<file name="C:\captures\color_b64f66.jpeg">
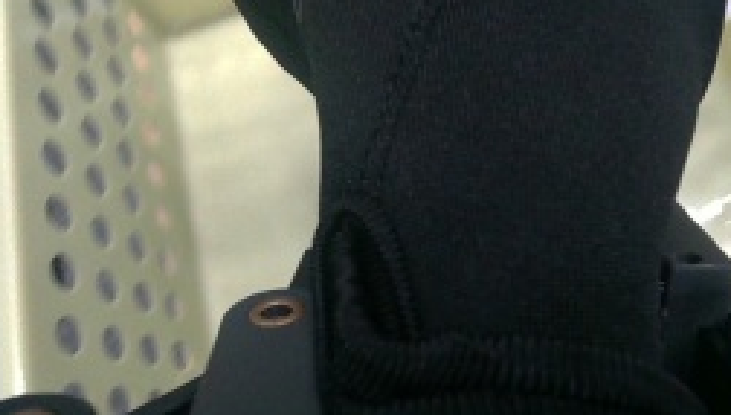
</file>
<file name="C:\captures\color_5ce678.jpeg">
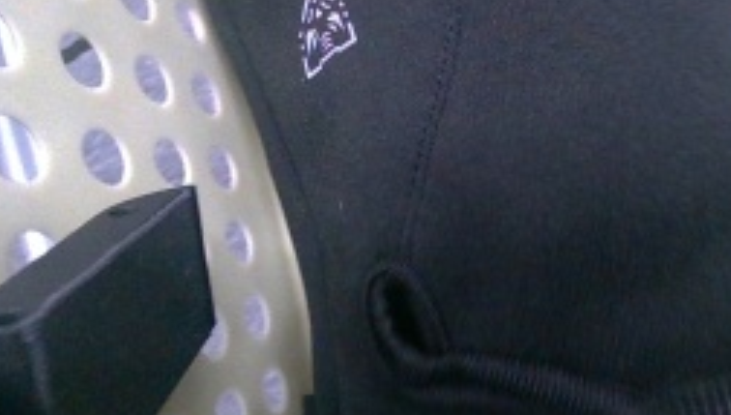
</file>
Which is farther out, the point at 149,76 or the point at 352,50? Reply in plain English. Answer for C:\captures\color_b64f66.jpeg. It would be the point at 149,76.
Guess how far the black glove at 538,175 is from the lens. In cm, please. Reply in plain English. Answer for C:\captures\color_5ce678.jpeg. About 8.7 cm.
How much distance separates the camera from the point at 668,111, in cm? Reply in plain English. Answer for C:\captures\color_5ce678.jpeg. Roughly 8.3 cm.
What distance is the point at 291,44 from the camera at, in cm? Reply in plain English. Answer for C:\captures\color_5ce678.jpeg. Approximately 11.0 cm.
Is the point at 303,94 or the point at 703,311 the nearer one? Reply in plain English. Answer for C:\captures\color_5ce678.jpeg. The point at 703,311 is closer to the camera.
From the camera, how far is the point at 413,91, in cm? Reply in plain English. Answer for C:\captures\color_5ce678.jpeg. Approximately 9.7 cm.
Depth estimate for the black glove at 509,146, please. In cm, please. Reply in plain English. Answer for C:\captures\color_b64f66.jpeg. About 6.7 cm.
